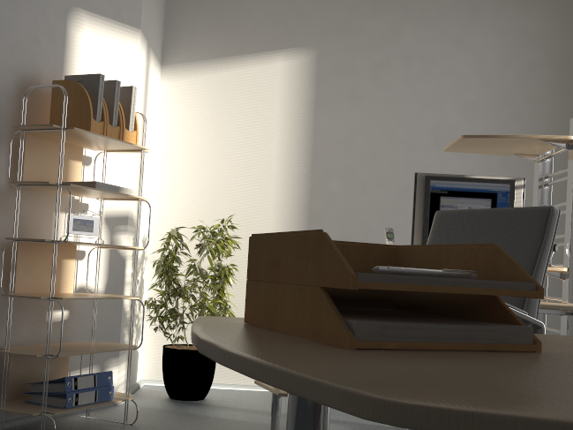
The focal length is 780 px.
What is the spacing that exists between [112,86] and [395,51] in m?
2.28

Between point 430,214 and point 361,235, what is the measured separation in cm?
161

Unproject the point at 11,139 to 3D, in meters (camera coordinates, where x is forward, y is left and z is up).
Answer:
(3.60, 1.25, 0.34)

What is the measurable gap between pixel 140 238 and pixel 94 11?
1423mm

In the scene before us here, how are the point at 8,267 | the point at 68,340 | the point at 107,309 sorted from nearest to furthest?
the point at 8,267 < the point at 68,340 < the point at 107,309

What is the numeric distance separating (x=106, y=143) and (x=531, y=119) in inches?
118

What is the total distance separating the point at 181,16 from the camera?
17.6 feet

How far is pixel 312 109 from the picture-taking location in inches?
211

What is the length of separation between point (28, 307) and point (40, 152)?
0.75 m

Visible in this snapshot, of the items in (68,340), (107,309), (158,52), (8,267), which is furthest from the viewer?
(158,52)

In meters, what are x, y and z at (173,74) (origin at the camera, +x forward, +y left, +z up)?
(5.35, 0.76, 0.95)

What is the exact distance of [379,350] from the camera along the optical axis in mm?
742

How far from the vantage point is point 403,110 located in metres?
5.35

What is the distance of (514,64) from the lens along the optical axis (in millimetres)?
5390

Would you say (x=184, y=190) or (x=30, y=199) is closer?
(x=30, y=199)

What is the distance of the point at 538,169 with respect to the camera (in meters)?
3.93

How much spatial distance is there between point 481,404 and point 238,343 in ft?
1.10

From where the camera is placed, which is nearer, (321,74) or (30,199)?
(30,199)

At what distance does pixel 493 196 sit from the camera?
368cm

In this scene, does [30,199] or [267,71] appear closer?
[30,199]

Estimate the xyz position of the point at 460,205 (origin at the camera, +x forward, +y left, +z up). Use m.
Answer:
(3.68, -0.82, 0.05)

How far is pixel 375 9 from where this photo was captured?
5.40 meters

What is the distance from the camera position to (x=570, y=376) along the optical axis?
608 mm
